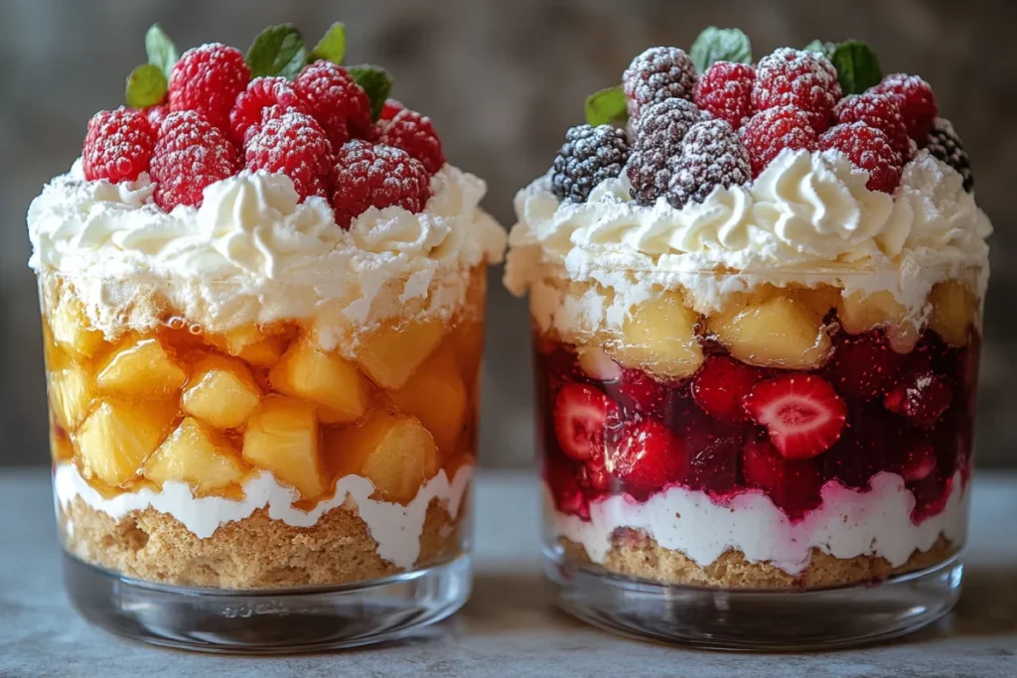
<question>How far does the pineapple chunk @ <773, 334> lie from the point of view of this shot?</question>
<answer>0.369 m</answer>
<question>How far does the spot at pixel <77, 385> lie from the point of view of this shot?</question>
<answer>0.386 m</answer>
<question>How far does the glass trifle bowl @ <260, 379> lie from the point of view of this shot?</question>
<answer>0.371 m</answer>
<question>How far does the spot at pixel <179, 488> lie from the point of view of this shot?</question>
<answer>0.374 m</answer>
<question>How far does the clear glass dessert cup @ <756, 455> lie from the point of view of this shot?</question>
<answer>0.377 m</answer>
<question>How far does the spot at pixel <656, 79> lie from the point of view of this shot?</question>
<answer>0.395 m</answer>
